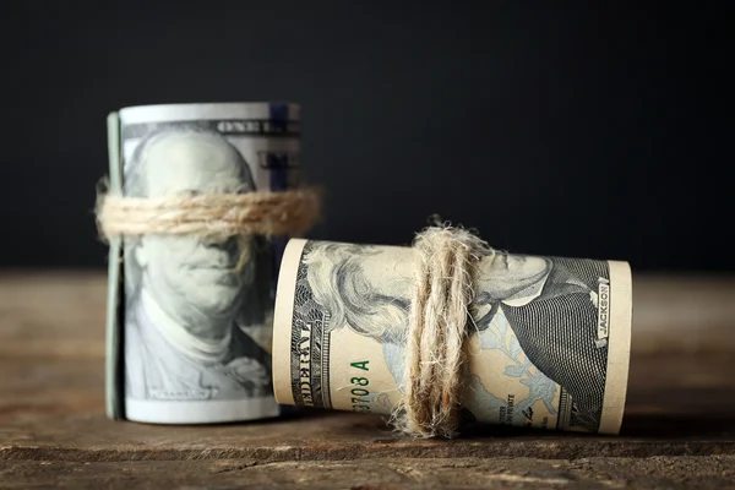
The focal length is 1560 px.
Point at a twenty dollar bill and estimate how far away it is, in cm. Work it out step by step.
Location: (506, 344)
Opposite edges: (276, 320), (629, 349)
Span in the image = √((629 − 276)² + (349 − 320)²) = 354 px
Actual span ≈ 6.7 cm
Distance from the camera = focal length × actual span ÷ span in the image = 1560 × 6.7 ÷ 354 = 29.5 cm
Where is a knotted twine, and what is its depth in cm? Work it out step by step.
Location: (211, 216)
Opposite edges: (98, 218), (319, 213)
Span in the image = √((319 − 98)² + (218 − 213)²) = 221 px
Actual span ≈ 4.5 cm
Distance from the camera = focal length × actual span ÷ span in the image = 1560 × 4.5 ÷ 221 = 31.8 cm
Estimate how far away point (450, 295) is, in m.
0.292
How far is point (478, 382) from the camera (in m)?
0.293
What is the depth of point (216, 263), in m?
0.315
